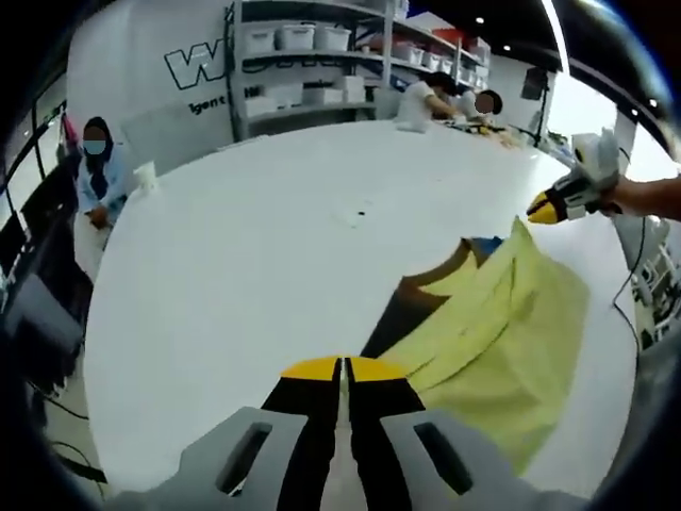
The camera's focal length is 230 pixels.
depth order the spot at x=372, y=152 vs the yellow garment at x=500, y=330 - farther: The spot at x=372, y=152.
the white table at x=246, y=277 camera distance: 23.9 centimetres.
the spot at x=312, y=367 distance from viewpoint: 9.1 centimetres.
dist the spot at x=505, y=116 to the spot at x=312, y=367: 539.4 centimetres.
